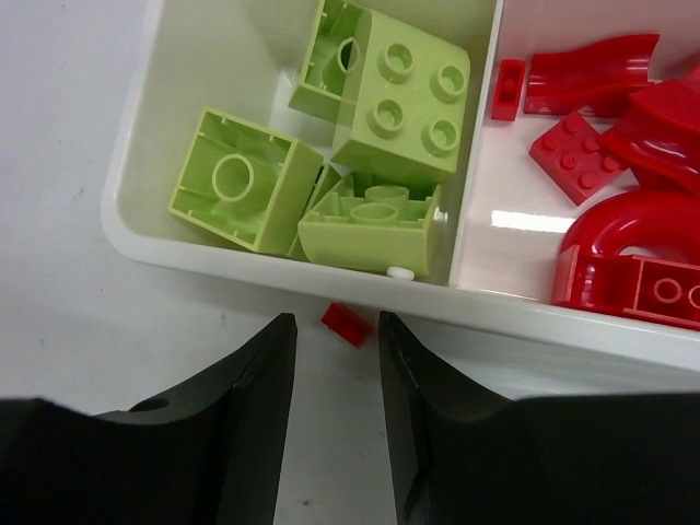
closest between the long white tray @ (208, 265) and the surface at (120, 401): long white tray @ (208, 265)
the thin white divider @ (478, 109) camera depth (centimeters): 11.7
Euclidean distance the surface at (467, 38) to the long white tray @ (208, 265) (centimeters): 10.0
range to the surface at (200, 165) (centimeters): 12.3
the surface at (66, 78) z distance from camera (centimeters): 20.1
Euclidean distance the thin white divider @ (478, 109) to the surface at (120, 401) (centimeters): 17.3
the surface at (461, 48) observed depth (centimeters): 12.9
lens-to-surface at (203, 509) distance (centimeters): 6.4
